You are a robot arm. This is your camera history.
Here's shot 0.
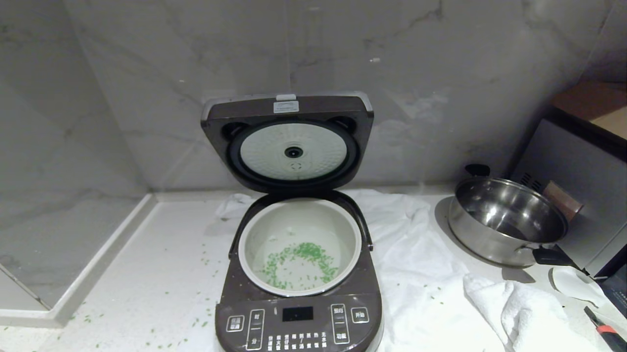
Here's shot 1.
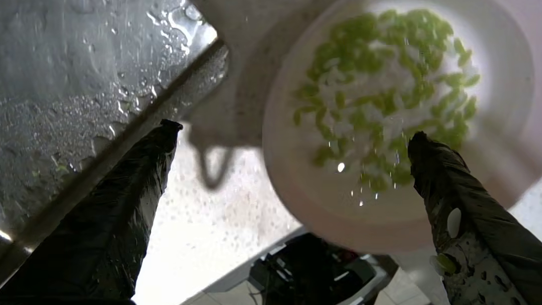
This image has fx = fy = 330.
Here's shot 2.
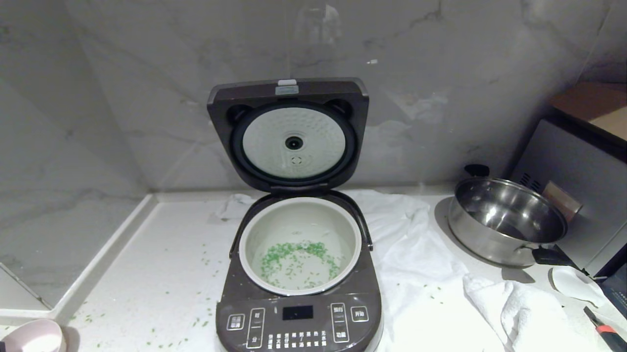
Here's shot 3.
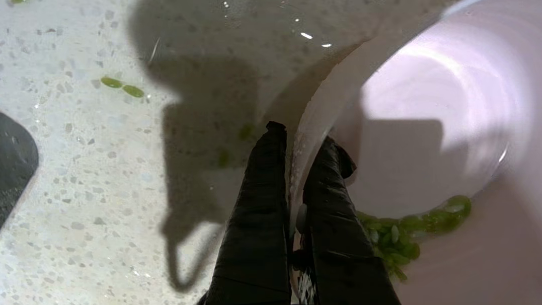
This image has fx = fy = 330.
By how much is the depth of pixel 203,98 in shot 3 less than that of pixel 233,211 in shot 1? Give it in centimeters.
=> 8 centimetres
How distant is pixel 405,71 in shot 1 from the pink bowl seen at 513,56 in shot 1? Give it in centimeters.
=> 5 centimetres
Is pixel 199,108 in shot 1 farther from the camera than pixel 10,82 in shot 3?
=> Yes
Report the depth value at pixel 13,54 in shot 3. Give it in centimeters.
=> 13 centimetres
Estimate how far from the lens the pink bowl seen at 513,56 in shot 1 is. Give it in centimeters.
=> 16 centimetres
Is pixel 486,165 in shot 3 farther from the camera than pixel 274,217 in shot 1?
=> No
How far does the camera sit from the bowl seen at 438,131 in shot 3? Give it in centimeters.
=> 16 centimetres
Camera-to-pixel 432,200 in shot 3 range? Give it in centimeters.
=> 17 centimetres
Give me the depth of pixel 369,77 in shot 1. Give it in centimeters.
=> 17 centimetres
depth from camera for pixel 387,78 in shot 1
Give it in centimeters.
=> 17 centimetres
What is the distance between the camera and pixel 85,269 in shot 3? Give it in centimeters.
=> 16 centimetres
